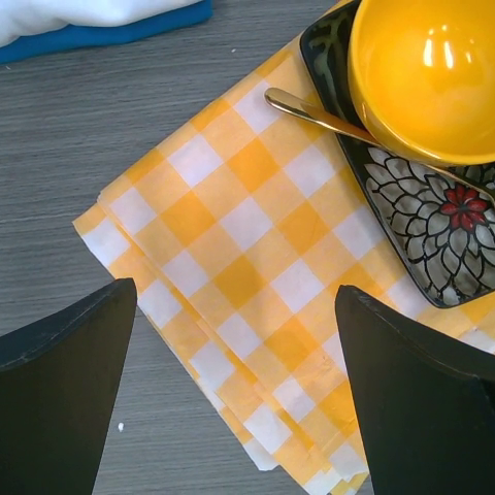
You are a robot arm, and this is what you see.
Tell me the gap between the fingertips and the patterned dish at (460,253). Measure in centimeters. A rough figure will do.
17 cm.
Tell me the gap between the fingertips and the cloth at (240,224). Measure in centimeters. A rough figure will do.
10 cm.
